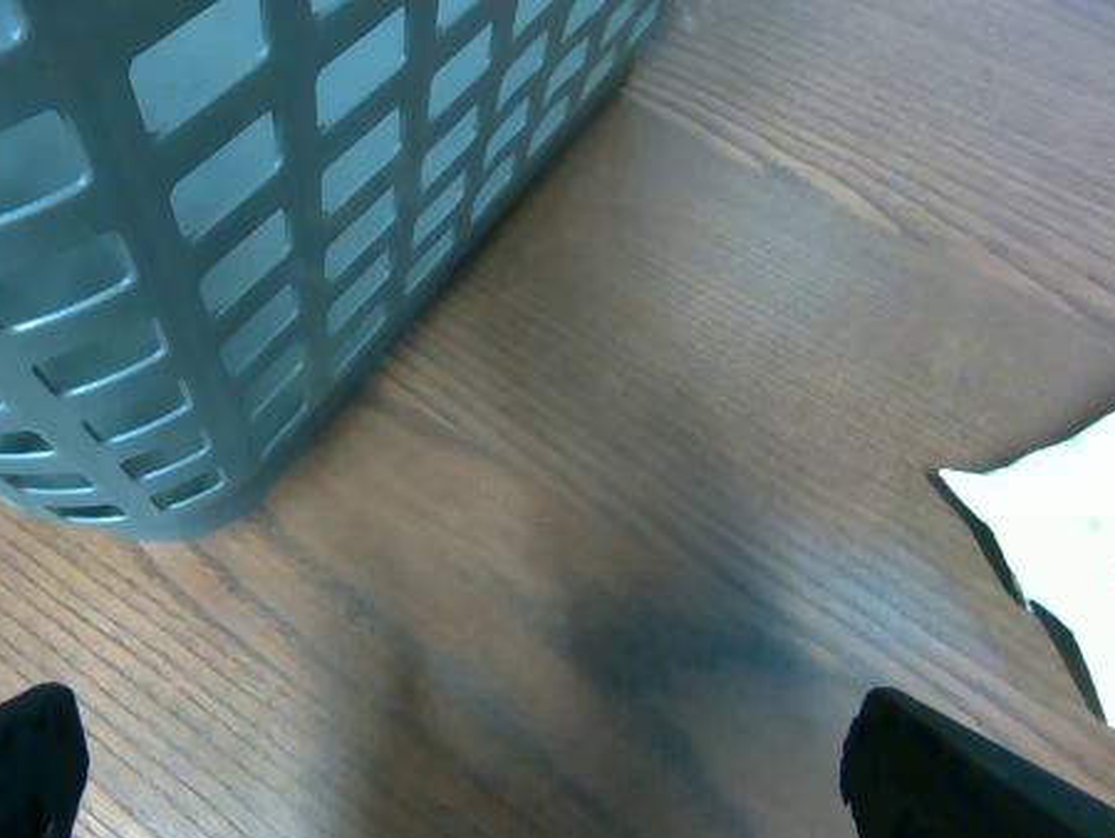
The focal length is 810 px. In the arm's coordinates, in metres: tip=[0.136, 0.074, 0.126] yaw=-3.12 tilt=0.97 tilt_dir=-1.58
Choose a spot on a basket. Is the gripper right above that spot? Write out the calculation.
Basket: pixel (87, 221)
Going straight down, the gripper lands at: (428, 826)
Error right in the image: about -0.053 m
Error up in the image: about 0.065 m
Image right, in the arm's axes = (cos(yaw), sin(yaw)) = (cos(-3.12), sin(-3.12)) = (-1.000, -0.022)
Image up, in the arm's axes = (-sin(yaw), cos(yaw)) = (0.022, -1.000)
Move = error right * image right + error up * image up = -0.053 * (-1.000, -0.022) + 0.065 * (0.022, -1.000) = (0.054, -0.064) m
Target = tip + move = (0.136, 0.074) + (0.054, -0.064) = (0.190, 0.010) m
Length of the move = sqrt(0.054^2 + (-0.064)^2) = 0.084 m
Lined up (within 0.02 m)? 0.084 >= 0.02, so no
